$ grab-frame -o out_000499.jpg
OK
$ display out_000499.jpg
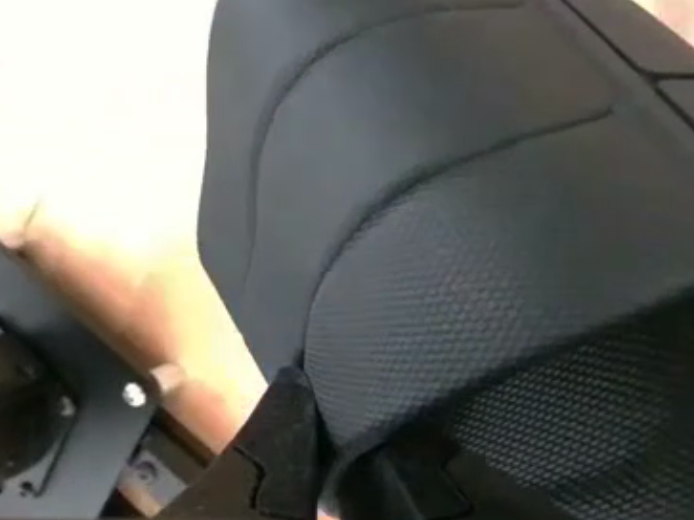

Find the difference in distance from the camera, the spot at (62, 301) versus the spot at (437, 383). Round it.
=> 18 centimetres
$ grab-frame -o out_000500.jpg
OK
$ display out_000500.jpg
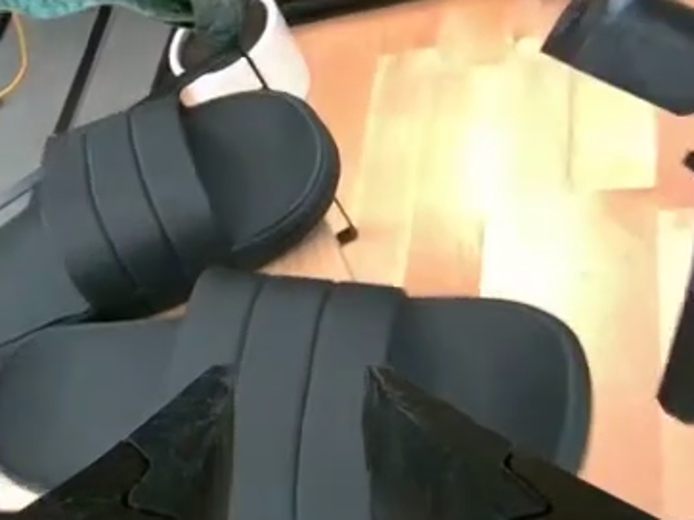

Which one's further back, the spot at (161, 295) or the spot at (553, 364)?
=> The spot at (161, 295)
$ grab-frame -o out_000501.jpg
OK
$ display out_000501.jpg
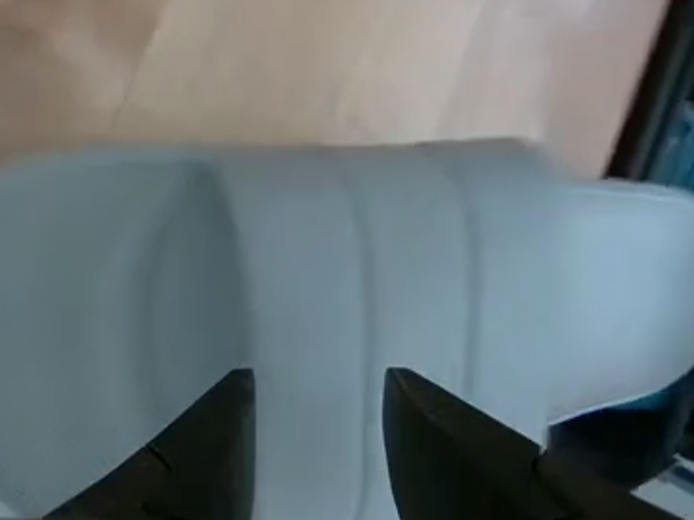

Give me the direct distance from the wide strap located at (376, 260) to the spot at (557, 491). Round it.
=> 7 centimetres
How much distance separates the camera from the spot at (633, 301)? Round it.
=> 22 centimetres
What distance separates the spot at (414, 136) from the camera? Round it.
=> 20 centimetres
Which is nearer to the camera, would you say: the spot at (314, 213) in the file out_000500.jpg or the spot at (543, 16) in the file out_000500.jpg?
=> The spot at (314, 213) in the file out_000500.jpg
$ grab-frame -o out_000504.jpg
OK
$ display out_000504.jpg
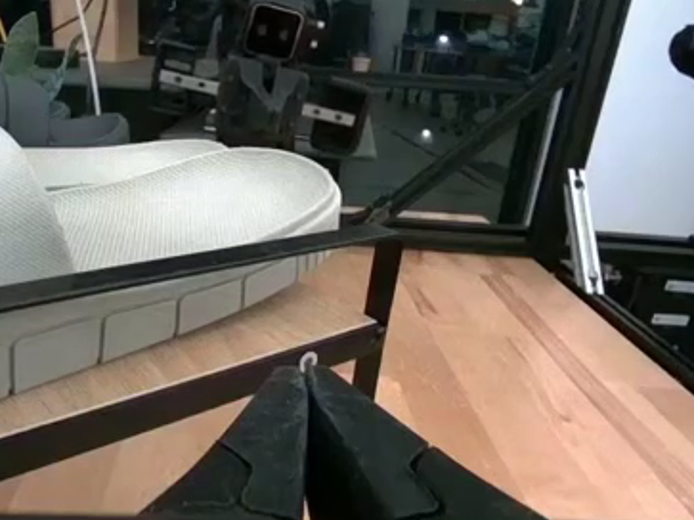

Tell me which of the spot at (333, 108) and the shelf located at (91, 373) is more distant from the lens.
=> The spot at (333, 108)
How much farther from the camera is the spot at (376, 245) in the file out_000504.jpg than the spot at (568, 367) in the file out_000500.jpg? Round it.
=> 3 centimetres
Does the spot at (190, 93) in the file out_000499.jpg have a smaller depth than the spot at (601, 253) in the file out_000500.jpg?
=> Yes
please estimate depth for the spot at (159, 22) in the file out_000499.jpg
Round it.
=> 24 centimetres
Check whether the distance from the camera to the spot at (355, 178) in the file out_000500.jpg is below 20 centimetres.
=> No
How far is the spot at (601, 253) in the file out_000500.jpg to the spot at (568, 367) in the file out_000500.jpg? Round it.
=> 21 centimetres
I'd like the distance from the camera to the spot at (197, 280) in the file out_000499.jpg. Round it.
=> 25 centimetres
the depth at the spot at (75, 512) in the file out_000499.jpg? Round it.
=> 25 centimetres
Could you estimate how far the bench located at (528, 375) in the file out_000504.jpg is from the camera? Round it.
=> 52 centimetres
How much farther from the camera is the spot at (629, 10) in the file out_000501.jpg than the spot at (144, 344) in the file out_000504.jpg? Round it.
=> 9 centimetres
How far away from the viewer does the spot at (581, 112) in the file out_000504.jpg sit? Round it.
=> 75 centimetres
